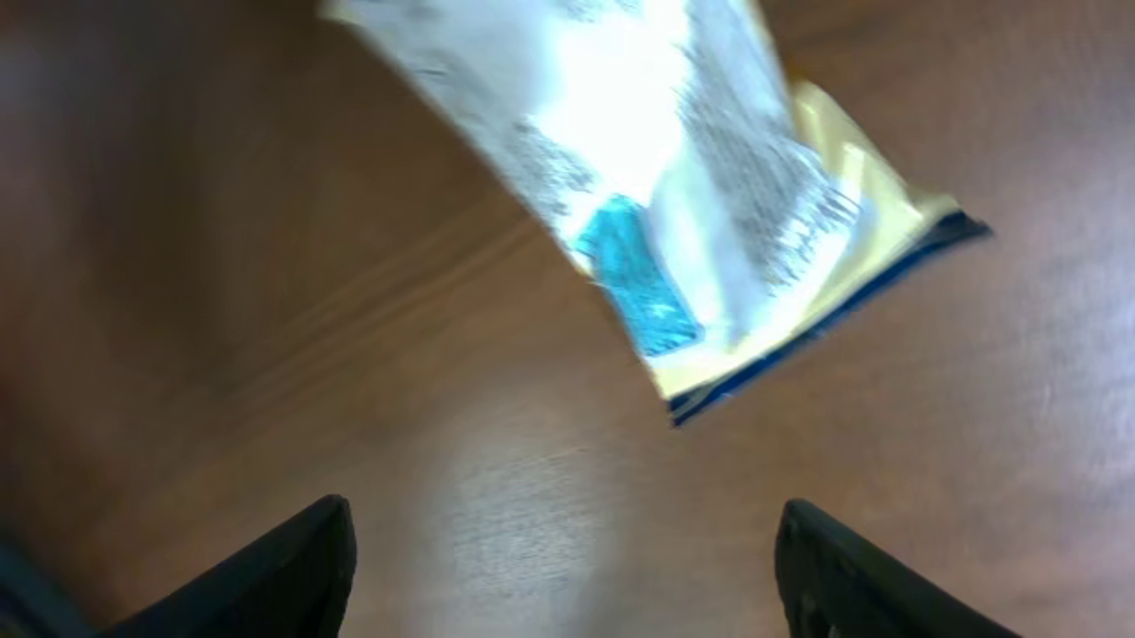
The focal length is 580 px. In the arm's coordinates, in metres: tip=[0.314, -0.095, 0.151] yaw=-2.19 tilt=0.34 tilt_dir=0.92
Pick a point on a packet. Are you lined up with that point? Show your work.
Packet: pixel (712, 188)
Where the gripper would land: (679, 289)
Error right in the image ≈ 0.008 m
Error up in the image ≈ 0.035 m
Image right, in the arm's axes = (cos(yaw), sin(yaw)) = (cos(-2.19), sin(-2.19)) = (-0.580, -0.814)
Image up, in the arm's axes = (-sin(yaw), cos(yaw)) = (0.814, -0.580)
Move = error right × image right + error up × image up = 0.008 × (-0.580, -0.814) + 0.035 × (0.814, -0.580) = (0.024, -0.027) m
Goal = tip + move = (0.314, -0.095) + (0.024, -0.027) = (0.338, -0.122) m
Length of the move = √(0.024² + (-0.027)²) = 0.036 m
Lined up (within 0.02 m)? 0.036 ≥ 0.02, so no
